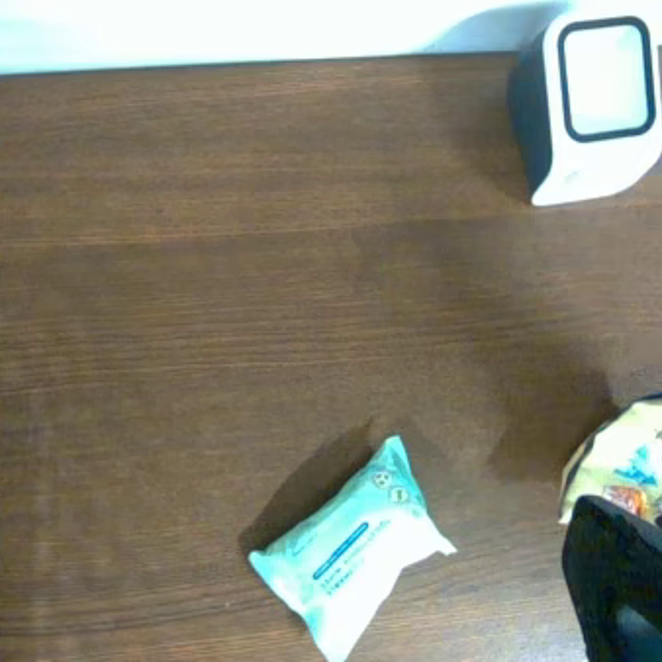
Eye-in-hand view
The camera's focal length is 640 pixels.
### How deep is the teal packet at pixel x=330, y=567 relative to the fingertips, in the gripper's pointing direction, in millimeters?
Around 229 millimeters to go.

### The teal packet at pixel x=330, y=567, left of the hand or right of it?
Right.

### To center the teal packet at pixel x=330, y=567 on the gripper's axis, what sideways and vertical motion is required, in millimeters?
Shift 47 millimeters to the right and 261 millimeters down.

